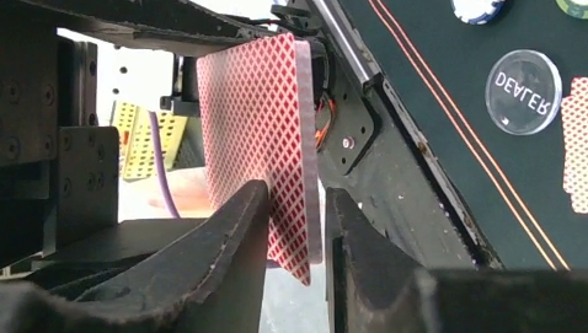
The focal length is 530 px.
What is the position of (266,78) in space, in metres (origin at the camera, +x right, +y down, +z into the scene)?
(-0.008, -0.025, 0.151)

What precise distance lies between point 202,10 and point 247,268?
0.09 meters

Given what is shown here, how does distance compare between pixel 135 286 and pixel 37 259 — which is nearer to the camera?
pixel 135 286

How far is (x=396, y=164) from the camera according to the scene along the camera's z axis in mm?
418

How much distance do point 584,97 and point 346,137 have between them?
0.728 ft

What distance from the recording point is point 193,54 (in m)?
0.20

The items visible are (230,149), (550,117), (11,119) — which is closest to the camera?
(11,119)

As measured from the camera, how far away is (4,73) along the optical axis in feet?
0.44

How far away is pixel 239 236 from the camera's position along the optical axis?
103mm

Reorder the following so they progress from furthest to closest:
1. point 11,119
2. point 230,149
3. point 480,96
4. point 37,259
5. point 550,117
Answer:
point 480,96 → point 550,117 → point 230,149 → point 37,259 → point 11,119

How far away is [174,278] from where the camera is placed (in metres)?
0.08

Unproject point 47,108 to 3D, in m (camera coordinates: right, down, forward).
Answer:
(-0.072, -0.017, 0.156)

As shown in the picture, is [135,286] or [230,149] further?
[230,149]

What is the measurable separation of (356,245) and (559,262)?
0.796 ft

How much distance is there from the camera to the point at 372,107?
43.8cm

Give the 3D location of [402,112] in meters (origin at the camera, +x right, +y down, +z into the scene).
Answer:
(0.087, -0.043, 0.414)

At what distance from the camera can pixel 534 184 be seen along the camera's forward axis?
303 mm

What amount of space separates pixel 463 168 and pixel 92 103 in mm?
244

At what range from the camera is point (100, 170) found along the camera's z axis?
0.640 ft

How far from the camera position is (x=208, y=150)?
216mm

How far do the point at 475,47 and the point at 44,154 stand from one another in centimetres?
27.2

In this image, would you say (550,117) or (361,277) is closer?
(361,277)

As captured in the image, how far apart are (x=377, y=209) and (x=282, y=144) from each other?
30.5cm
